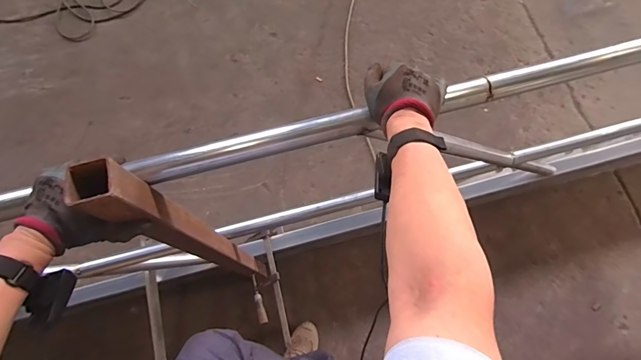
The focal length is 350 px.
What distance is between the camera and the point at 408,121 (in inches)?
17.50

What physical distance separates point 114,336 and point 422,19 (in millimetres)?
1810

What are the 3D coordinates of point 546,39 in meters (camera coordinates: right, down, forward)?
(1.027, -0.640, 1.610)

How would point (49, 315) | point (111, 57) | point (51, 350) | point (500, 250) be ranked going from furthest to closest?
point (111, 57) > point (500, 250) > point (51, 350) > point (49, 315)

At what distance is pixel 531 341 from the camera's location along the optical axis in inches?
49.28

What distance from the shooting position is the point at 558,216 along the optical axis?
1388 mm

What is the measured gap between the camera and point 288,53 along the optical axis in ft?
5.31

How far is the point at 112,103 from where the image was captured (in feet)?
4.98

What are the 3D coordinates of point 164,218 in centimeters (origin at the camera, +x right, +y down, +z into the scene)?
(-22.3, 5.6, 50.7)

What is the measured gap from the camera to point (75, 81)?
150.8 centimetres

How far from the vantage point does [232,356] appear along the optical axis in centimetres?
80.8

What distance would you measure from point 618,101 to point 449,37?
0.77m

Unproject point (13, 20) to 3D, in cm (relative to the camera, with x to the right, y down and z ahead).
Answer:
(-137.3, -71.2, 158.2)

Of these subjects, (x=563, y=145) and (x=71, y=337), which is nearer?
(x=563, y=145)

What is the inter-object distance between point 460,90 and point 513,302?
1132 millimetres

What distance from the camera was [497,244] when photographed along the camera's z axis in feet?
4.56

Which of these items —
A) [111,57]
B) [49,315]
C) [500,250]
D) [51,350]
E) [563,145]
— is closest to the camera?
[49,315]

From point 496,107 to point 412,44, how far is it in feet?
1.54

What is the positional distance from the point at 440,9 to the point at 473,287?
1.73 meters

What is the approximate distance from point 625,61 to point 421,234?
49.3 centimetres

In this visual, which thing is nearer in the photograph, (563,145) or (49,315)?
(49,315)

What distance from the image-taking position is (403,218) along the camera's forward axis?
34.5 cm
